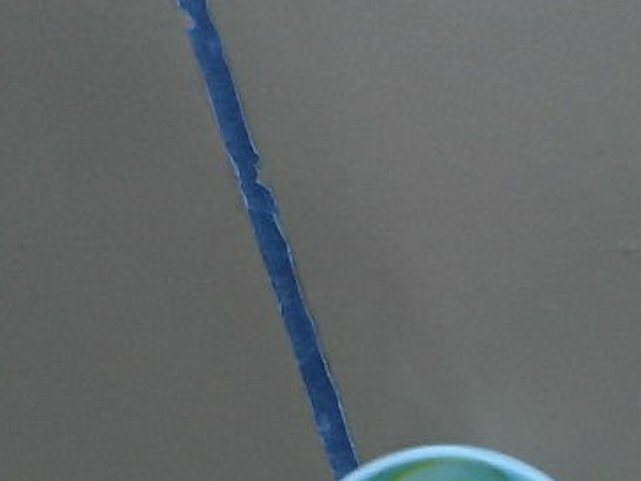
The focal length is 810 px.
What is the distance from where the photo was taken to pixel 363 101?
269 millimetres

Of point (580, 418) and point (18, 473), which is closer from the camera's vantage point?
point (580, 418)

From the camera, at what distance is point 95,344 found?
0.272m

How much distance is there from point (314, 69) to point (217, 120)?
36 mm

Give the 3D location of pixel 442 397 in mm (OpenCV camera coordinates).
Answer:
(39, 50, 257)

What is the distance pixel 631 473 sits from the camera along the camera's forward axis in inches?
9.78

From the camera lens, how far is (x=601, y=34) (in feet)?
0.858

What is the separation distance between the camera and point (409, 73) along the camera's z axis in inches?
10.54

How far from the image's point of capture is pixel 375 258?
0.264m

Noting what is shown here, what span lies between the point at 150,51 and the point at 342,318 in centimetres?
11.0

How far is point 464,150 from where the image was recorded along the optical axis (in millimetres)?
264

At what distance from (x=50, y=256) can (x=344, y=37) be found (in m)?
0.121

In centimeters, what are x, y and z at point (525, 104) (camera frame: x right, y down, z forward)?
(6.7, -4.4, 26.2)

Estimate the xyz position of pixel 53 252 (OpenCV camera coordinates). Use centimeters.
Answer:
(-8.8, 0.4, 27.7)

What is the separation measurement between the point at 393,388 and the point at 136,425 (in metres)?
0.085

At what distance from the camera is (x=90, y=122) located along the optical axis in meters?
0.279

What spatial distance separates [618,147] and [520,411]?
91 millimetres

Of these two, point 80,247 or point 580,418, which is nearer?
point 580,418

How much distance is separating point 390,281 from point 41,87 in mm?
134

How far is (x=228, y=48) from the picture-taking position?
0.904ft
